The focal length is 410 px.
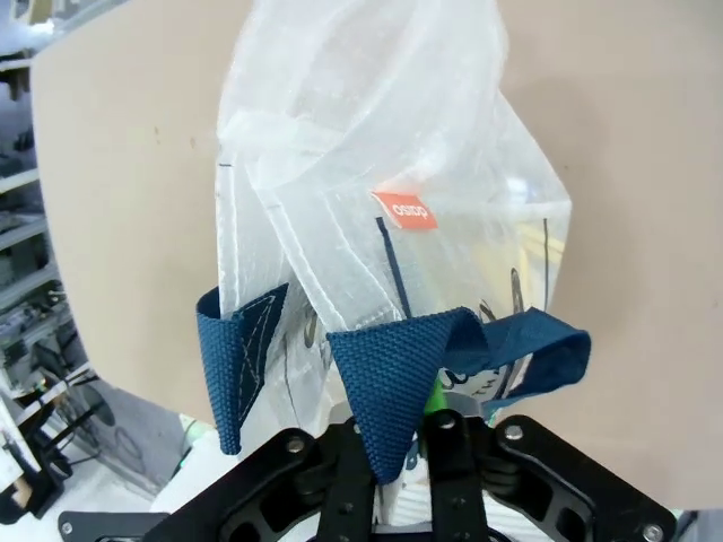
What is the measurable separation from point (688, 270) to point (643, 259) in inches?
1.90

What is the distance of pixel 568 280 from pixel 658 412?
177 mm

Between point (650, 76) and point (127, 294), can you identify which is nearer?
point (650, 76)

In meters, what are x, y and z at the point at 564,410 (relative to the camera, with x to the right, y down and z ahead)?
(0.186, 0.126, 0.344)

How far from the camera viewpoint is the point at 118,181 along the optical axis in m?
0.416

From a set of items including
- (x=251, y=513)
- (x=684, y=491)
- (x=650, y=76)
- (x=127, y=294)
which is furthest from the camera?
(x=127, y=294)

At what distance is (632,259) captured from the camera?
289 mm

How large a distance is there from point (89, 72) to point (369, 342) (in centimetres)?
53.5

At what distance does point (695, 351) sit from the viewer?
0.949 ft

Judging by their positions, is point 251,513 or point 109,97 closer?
point 251,513

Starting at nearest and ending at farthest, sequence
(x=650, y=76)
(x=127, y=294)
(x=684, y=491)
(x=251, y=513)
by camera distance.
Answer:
(x=251, y=513) → (x=650, y=76) → (x=684, y=491) → (x=127, y=294)

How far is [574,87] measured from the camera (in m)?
0.263

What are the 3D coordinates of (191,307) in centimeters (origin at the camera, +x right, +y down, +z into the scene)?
(-20.0, 3.4, 43.6)

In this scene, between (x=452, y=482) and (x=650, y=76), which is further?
(x=650, y=76)

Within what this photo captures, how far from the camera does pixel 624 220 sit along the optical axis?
0.928ft

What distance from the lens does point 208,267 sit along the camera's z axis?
0.411 m

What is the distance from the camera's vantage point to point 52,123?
427 mm

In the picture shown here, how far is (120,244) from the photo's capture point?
0.444 metres

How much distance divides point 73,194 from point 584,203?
594 millimetres

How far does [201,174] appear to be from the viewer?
38.0cm

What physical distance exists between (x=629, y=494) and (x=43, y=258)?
2969mm

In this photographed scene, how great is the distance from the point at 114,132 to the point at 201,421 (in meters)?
0.387

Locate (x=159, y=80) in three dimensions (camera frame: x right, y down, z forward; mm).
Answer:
(-221, -210, 362)
